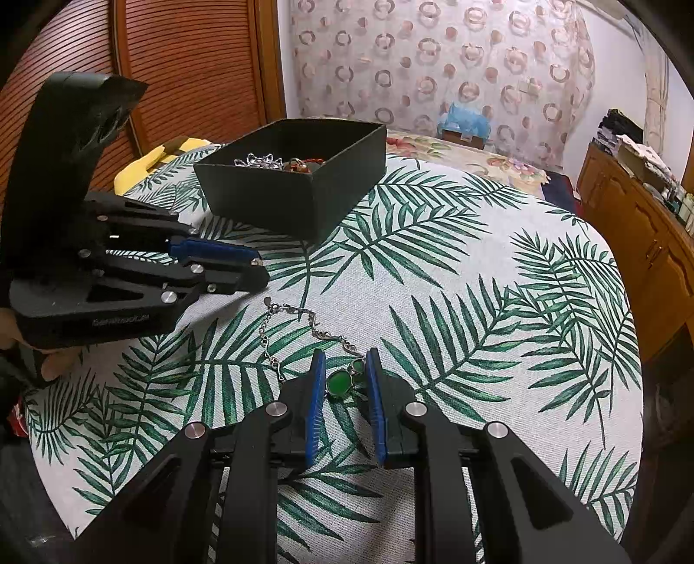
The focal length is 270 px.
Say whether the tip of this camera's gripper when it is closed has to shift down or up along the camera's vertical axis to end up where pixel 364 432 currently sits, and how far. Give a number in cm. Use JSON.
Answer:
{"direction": "down", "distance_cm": 2.6}

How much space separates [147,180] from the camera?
13.27 inches

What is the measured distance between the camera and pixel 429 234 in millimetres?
193

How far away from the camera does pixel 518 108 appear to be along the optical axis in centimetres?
124.0

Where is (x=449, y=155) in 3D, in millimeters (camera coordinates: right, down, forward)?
(457, -606, 1006)

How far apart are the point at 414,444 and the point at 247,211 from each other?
19.6cm

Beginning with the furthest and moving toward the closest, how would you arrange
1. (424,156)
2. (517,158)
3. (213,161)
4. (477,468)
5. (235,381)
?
(517,158) > (424,156) > (213,161) > (235,381) > (477,468)

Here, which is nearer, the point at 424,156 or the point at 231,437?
the point at 231,437

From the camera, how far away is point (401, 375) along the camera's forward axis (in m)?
0.12

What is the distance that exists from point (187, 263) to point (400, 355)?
120 millimetres

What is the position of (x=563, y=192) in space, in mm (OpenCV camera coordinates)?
(964, -446, 828)

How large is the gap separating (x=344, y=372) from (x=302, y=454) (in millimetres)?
61

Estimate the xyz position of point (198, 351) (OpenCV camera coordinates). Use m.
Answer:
(-0.086, 0.034, 0.136)

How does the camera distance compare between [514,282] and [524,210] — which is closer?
[514,282]

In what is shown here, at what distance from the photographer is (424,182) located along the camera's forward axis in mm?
245

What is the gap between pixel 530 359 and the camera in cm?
12.2

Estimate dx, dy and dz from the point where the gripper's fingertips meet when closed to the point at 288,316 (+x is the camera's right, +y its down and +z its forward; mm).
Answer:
(-34, -23, 21)

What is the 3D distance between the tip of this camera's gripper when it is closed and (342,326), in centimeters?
2.4

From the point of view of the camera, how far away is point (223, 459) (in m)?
0.06

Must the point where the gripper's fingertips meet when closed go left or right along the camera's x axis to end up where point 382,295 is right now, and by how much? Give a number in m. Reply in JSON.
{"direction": "right", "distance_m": 0.021}

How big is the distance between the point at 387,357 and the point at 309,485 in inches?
2.88

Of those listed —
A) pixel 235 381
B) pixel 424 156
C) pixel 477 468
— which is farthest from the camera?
pixel 424 156

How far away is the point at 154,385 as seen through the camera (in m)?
0.12

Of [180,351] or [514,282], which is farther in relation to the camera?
[514,282]

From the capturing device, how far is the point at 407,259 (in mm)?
176

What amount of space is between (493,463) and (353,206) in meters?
0.20

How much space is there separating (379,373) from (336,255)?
9.9 centimetres
